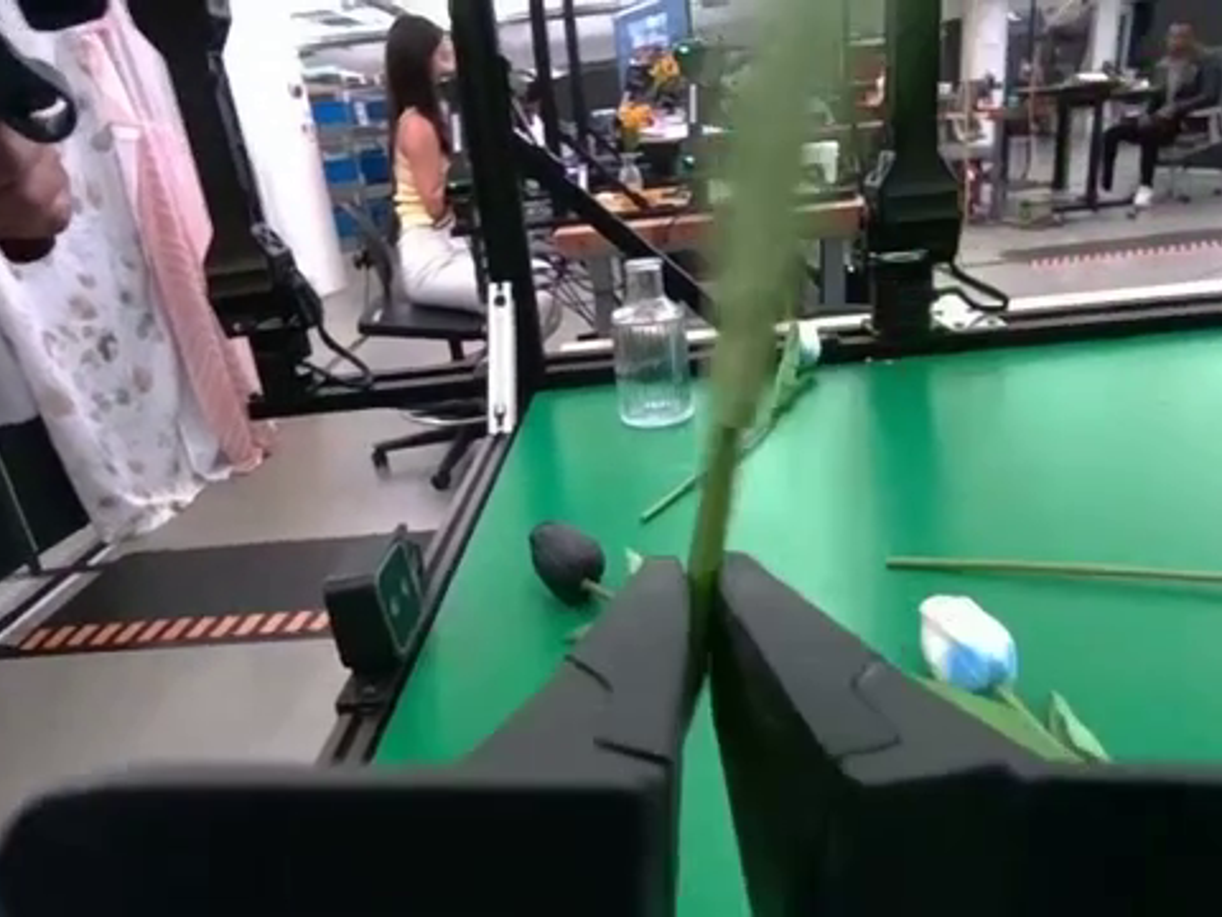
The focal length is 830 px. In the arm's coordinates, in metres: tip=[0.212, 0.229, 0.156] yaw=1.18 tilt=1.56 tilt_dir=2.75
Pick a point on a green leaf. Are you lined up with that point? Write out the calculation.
Green leaf: at (1070, 729)
Spot straight below the gripper: below the image
Gap right in the image ≈ 0.130 m
Gap up in the image ≈ 0.149 m
Image right, in the arm's axes = (cos(yaw), sin(yaw)) = (cos(1.18), sin(1.18)) = (0.381, 0.925)
Image up, in the arm's axes = (-sin(yaw), cos(yaw)) = (-0.925, 0.381)
Move = gap right × image right + gap up × image up = 0.130 × (0.381, 0.925) + 0.149 × (-0.925, 0.381) = (-0.088, 0.177) m
Goal = tip + move = (0.212, 0.229) + (-0.088, 0.177) = (0.124, 0.406) m
Distance to move = √((-0.088)² + 0.177²) = 0.198 m
Lined up (within 0.02 m)? 0.198 ≥ 0.02, so no
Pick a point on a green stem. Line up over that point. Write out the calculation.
Green stem: at (958, 564)
Spot straight below the gripper: below the image
Gap right in the image ≈ 0.137 m
Gap up in the image ≈ 0.274 m
Image right, in the arm's axes = (cos(yaw), sin(yaw)) = (cos(1.18), sin(1.18)) = (0.381, 0.925)
Image up, in the arm's axes = (-sin(yaw), cos(yaw)) = (-0.925, 0.381)
Move = gap right × image right + gap up × image up = 0.137 × (0.381, 0.925) + 0.274 × (-0.925, 0.381) = (-0.201, 0.231) m
Goal = tip + move = (0.212, 0.229) + (-0.201, 0.231) = (0.011, 0.460) m
Distance to move = √((-0.201)² + 0.231²) = 0.306 m
Lined up before the move (within 0.02 m)? 0.306 ≥ 0.02, so no
